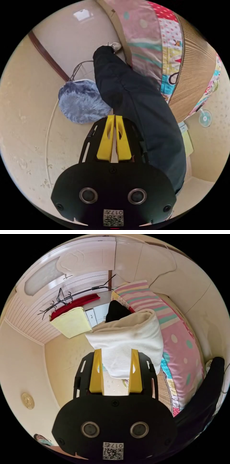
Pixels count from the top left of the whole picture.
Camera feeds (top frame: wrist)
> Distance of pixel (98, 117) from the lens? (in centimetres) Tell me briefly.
Pixel (98, 117) sits 57.7 cm from the camera.
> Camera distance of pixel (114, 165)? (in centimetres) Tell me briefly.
The estimated depth of pixel (114, 165) from the camera is 5.0 cm.
